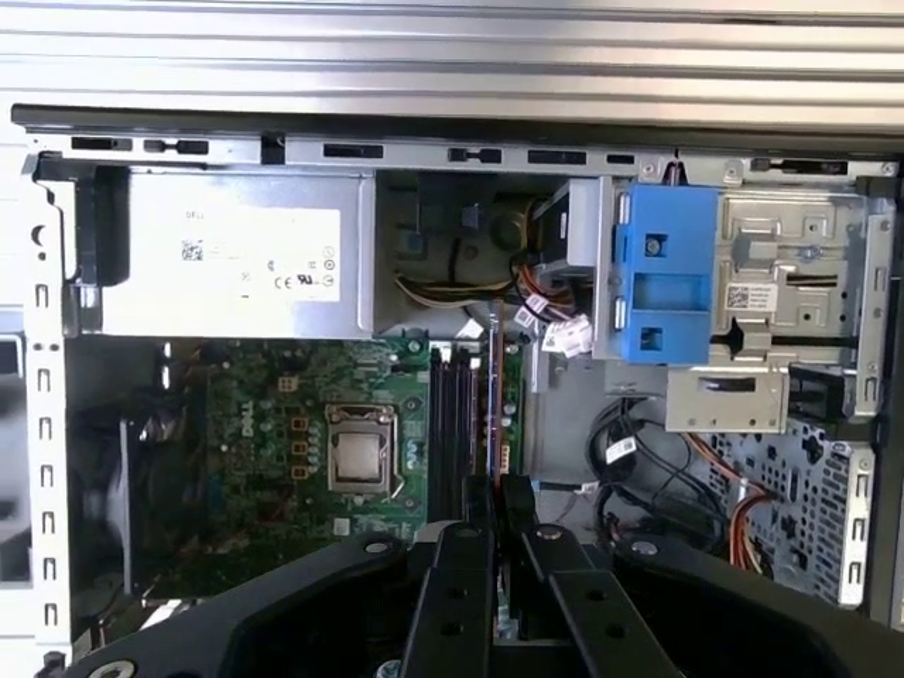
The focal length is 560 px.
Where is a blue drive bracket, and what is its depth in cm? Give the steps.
Pixel: (667, 236)
Opposite edges: (660, 363), (669, 187)
Span in pixels = sqrt((669 - 660)^2 + (363 - 187)^2) = 176 px
Real span ≈ 8.1 cm
Depth = focal length * real span / span in pixels = 560 * 8.1 / 176 = 25.8 cm
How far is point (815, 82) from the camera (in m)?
0.247
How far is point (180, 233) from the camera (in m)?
0.262
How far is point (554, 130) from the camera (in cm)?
24.8
